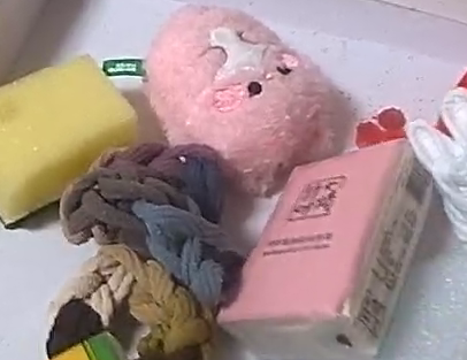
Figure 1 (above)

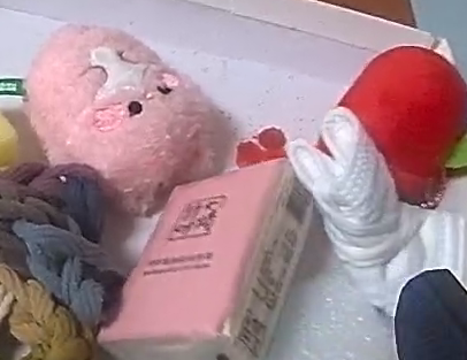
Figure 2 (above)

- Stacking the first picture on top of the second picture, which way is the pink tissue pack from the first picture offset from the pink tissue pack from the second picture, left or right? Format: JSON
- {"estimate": "right"}
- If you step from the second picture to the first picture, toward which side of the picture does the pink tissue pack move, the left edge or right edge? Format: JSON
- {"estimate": "right edge"}
